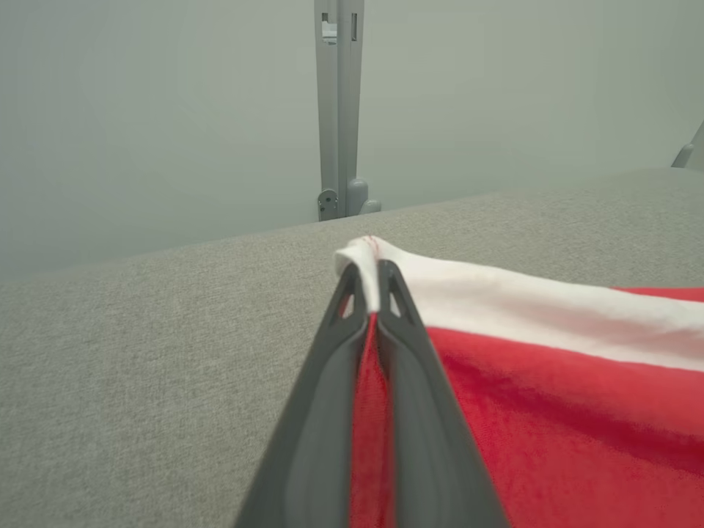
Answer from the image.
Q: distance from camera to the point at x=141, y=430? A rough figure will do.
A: About 175 millimetres.
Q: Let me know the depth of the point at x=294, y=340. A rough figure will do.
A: 217 millimetres or so.
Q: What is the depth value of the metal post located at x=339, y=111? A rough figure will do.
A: Approximately 562 millimetres.
